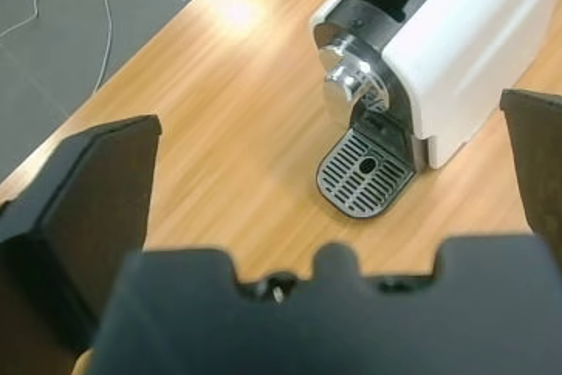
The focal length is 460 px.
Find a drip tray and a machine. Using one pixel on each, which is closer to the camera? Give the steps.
Drip tray: pixel (361, 177), depth ≈ 45.6 cm
Machine: pixel (437, 22), depth ≈ 29.0 cm
Comparison: 29.0 < 45.6
Closer to the camera: machine
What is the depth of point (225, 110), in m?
0.55
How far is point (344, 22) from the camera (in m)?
0.30
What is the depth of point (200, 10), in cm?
62.3
